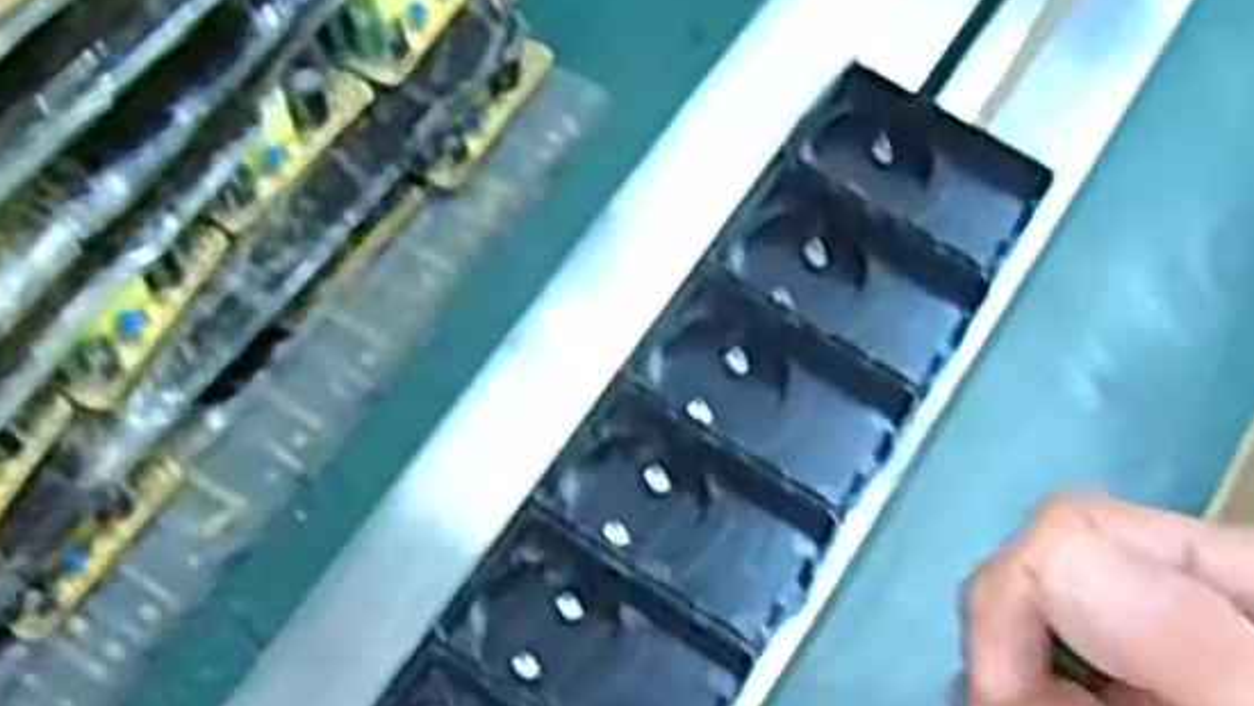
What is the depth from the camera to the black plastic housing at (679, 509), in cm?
40.2
